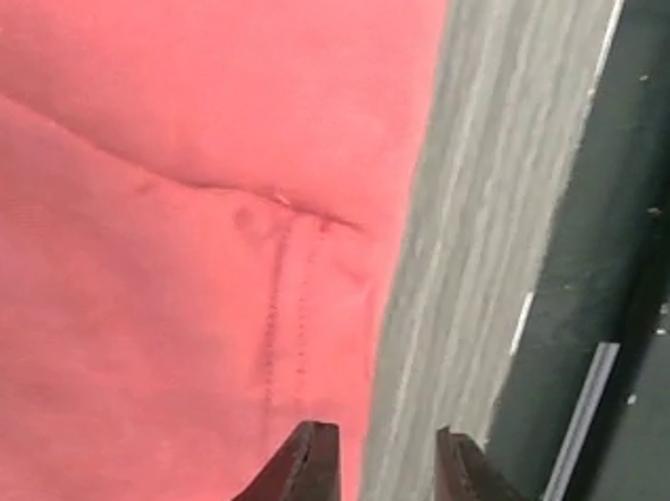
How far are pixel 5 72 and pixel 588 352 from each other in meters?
0.164

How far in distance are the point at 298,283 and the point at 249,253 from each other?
0.042 ft

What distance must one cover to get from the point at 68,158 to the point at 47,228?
1.5cm

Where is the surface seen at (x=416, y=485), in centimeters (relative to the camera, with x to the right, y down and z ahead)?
(2.2, 6.5, 22.3)

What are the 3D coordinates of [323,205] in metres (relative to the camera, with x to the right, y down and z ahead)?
(-0.002, -0.009, 0.178)

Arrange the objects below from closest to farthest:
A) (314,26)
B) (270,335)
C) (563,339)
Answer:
1. (314,26)
2. (270,335)
3. (563,339)

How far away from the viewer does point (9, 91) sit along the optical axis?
157 millimetres

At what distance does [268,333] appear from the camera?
0.185 metres

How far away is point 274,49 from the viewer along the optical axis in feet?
0.539

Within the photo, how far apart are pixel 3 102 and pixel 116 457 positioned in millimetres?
80

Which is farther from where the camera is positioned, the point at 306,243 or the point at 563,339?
the point at 563,339

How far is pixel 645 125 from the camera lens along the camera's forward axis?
20.7 centimetres

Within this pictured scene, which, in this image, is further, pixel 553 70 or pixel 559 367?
pixel 559 367

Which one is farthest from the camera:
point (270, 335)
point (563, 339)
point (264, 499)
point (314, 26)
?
point (563, 339)

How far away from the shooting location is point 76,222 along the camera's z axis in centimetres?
16.8

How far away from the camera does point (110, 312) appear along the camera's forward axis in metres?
0.176

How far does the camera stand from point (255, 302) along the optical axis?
0.182 m

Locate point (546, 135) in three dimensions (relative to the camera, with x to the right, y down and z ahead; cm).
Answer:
(5.0, -2.7, 19.5)

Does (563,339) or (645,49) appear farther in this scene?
(563,339)

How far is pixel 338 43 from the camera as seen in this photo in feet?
0.547

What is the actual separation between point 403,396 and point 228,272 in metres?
0.061

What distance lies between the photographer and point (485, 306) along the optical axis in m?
0.208

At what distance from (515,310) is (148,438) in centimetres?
9.6
